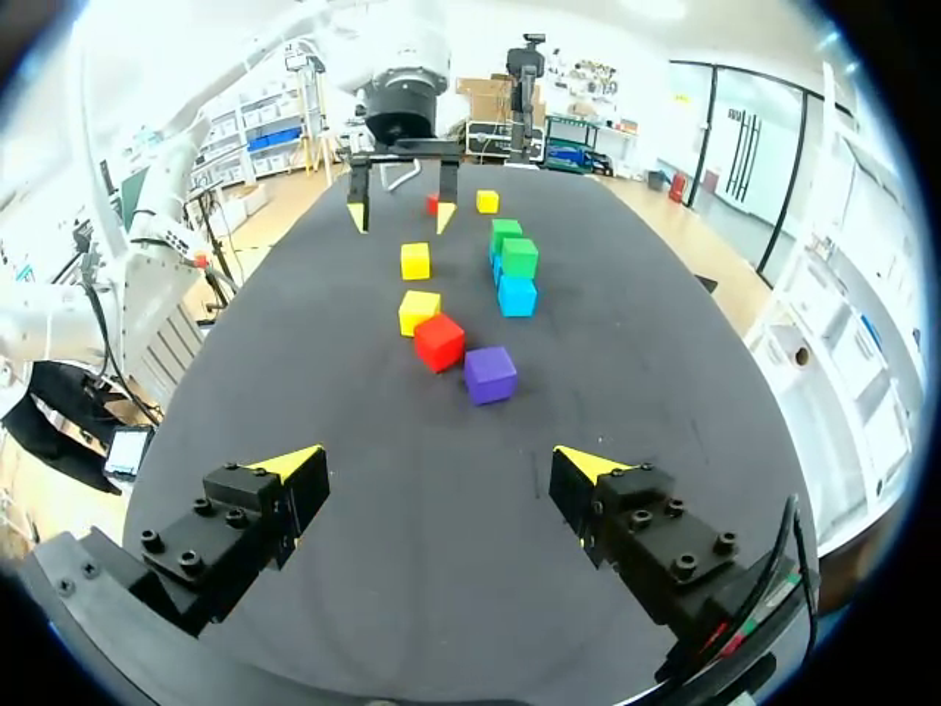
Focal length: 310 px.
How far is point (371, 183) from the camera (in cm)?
61.4
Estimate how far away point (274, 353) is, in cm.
26.5
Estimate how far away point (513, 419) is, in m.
0.223
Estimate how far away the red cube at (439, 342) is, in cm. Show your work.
Real size ≈ 4.1 cm
Edges: (427, 319), (452, 365)
Size in pixels = √((452 - 427)² + (365 - 319)²) = 52 px
Distance = focal length × real size / size in pixels = 310 × 4.1 / 52 = 24.4 cm
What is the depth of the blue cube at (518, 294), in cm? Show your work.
Real size ≈ 3.7 cm
Edges: (518, 278), (518, 316)
Size in pixels = 316 - 278 = 38 px
Distance = focal length × real size / size in pixels = 310 × 3.7 / 38 = 30.2 cm
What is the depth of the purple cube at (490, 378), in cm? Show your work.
Real size ≈ 3.9 cm
Edges: (484, 349), (496, 401)
Size in pixels = √((496 - 484)² + (401 - 349)²) = 53 px
Distance = focal length × real size / size in pixels = 310 × 3.9 / 53 = 22.8 cm
